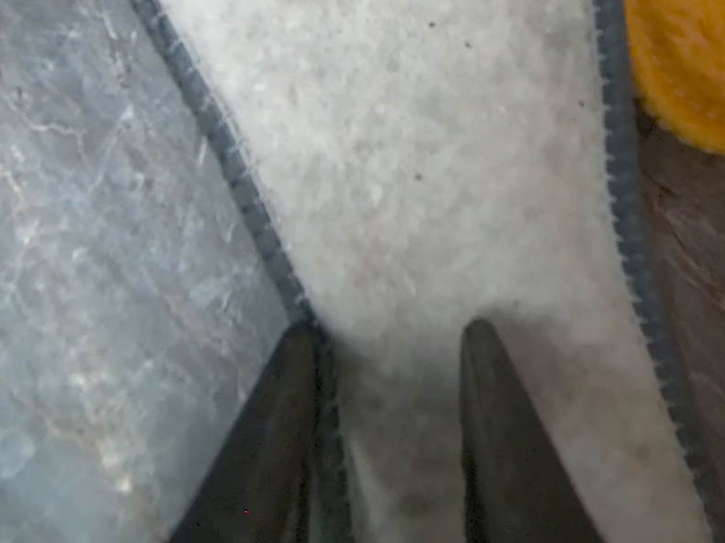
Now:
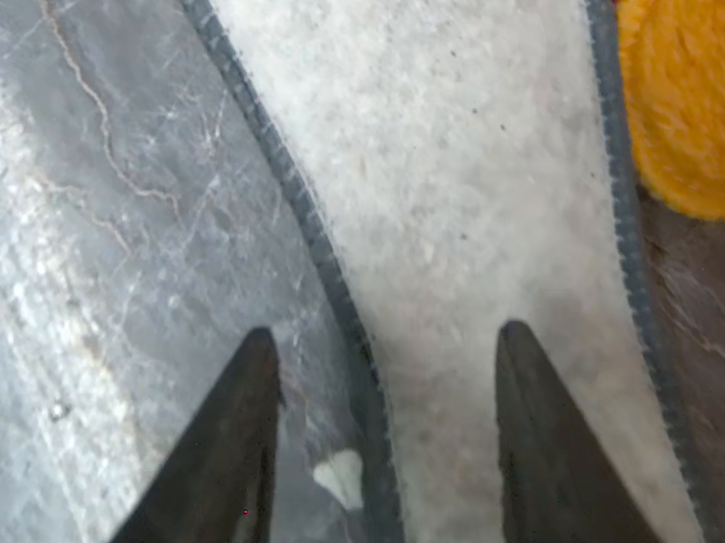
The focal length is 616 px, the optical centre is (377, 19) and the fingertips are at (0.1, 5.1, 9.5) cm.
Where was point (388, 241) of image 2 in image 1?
[326, 182]
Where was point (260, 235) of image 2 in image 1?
[183, 177]
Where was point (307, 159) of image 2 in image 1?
[224, 85]
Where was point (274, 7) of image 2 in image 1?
out of view
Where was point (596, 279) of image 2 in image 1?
[579, 223]
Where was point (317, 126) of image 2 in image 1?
[235, 45]
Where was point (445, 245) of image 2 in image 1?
[396, 186]
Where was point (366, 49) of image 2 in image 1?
out of view
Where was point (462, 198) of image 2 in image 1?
[417, 132]
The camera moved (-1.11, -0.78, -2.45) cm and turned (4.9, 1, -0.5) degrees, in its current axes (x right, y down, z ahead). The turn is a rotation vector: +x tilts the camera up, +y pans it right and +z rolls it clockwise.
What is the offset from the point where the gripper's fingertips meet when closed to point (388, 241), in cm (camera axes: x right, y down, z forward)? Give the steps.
Match in image 1: (326, 182)
Lens distortion: small
Corrected for the turn = (326, 182) rotated by (-4.9, -1, 0.5) degrees = (312, 240)
Parallax in x = 312 - 388 = -76 px
Pixels from centre = 312 - 377 = -65 px
Depth = (focal length × move right - pixels from centre × move ahead) / parallax = (616 × (-1.11) - (-65) × (-2.45)) / (-76) = (-683.76 - 159.25) / (-76) = -843.01 / (-76) = 11.1 cm
Right of the camera ≈ 0.2 cm
Down from the camera ≈ 3.7 cm
From the fingertips = (right, down, depth) - fingertips = (0.2, 3.7, 11.1) - (0.1, 5.1, 9.5) = (0.1, -1.4, 1.6) cm
Is that point where the fingertips would close? no
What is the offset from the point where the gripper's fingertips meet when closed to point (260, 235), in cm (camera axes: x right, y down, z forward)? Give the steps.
Match in image 1: (183, 177)
Lens distortion: small
Corrected for the turn = (183, 177) rotated by (-4.9, -1, 0.5) degrees = (164, 234)
Parallax in x = 164 - 260 = -96 px
Pixels from centre = 164 - 377 = -213 px
Depth = (focal length × move right - pixels from centre × move ahead) / parallax = (616 × (-1.11) - (-213) × (-2.45)) / (-96) = (-683.76 - 521.85) / (-96) = -1205.61 / (-96) = 12.6 cm
Right of the camera ≈ -2.4 cm
Down from the camera ≈ 4.1 cm
From the fingertips = (right, down, depth) - fingertips = (-2.4, 4.1, 12.6) - (0.1, 5.1, 9.5) = (-2.5, -1.0, 3.1) cm
Is that point where the fingertips would close? no
